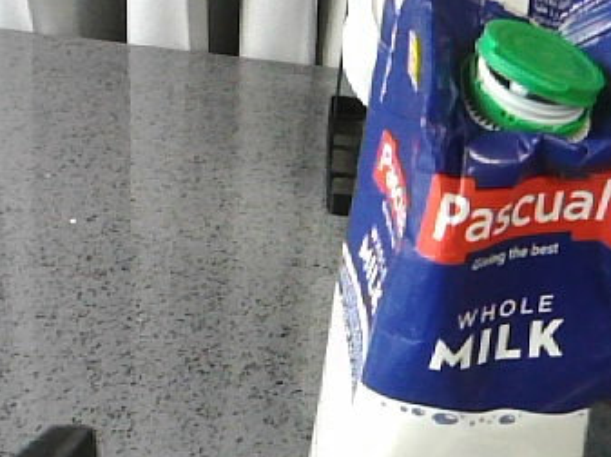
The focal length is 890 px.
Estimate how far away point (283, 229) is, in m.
0.484
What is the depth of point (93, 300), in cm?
41.5
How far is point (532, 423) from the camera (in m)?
0.230
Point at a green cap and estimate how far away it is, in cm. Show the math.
Position in the image: (526, 53)
Opposite edges: (485, 30), (597, 93)
Size in pixels = √((597 − 485)² + (93 − 30)²) = 129 px
True size ≈ 2.8 cm
Depth = focal length × true size / size in pixels = 890 × 2.8 / 129 = 19.3 cm
